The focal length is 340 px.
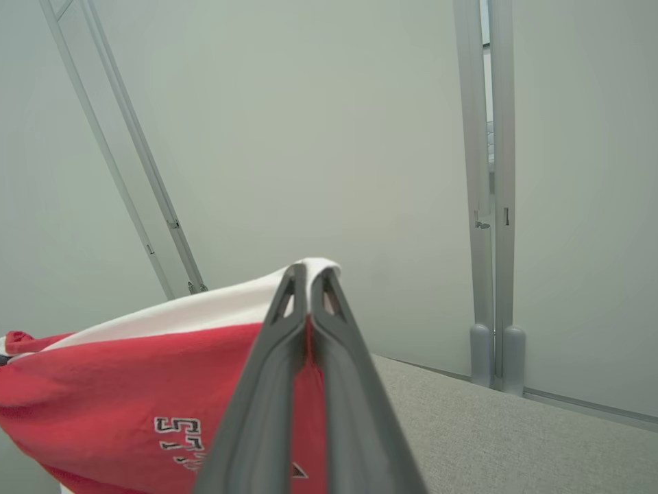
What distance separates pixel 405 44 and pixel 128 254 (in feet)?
3.06

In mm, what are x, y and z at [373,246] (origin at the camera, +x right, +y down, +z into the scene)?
(98, 0, 762)

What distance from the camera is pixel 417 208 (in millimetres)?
676

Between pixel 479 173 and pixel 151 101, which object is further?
pixel 151 101

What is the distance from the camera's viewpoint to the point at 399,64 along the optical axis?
574mm

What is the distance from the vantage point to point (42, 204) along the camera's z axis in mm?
795

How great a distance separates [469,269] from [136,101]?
0.98m

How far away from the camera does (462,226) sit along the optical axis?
648mm

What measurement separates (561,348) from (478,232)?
10.68 inches

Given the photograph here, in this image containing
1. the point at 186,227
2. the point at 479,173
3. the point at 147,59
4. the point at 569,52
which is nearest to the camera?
the point at 569,52

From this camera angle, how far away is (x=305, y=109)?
27.23 inches

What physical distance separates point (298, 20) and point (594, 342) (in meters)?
0.79

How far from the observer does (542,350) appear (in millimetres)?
685

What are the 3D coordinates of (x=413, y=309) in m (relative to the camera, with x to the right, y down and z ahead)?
(0.189, 0.142, 0.786)

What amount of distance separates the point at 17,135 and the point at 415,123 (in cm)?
92.4

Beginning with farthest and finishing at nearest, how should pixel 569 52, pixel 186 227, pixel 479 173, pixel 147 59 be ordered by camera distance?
pixel 186 227, pixel 147 59, pixel 479 173, pixel 569 52

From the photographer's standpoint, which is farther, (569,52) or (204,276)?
(204,276)

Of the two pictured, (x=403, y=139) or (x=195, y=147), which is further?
(x=195, y=147)

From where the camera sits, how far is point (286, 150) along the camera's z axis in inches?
29.85

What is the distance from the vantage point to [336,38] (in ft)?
1.97

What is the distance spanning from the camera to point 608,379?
2.114ft

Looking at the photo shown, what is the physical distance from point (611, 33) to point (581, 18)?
0.04m

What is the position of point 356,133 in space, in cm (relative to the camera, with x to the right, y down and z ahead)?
(5.2, -22.1, 66.6)
